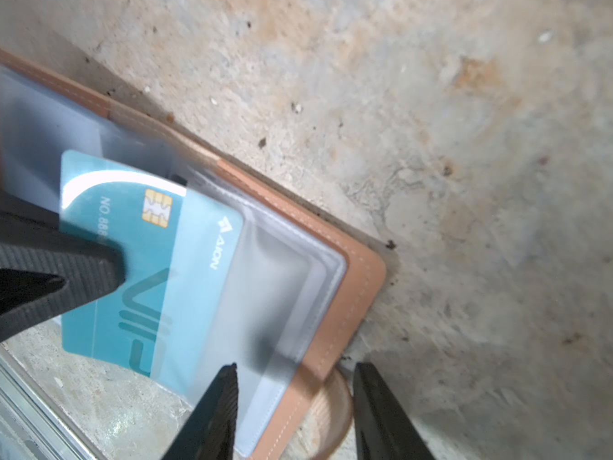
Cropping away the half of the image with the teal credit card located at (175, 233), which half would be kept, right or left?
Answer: right
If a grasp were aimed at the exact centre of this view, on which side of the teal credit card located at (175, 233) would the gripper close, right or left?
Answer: right
